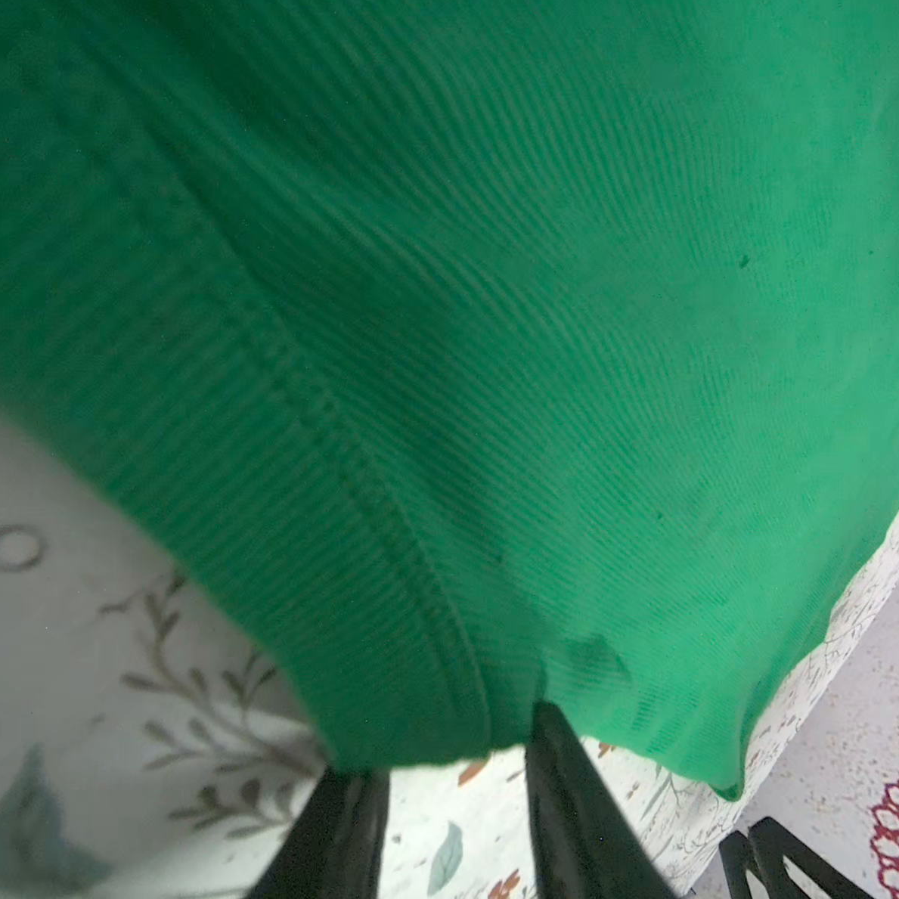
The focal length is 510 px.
| the green fabric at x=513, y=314 distance along gripper axis | 1 centimetre |
| gripper line to the green fabric, vertical (wrist cam) | up by 7 centimetres |
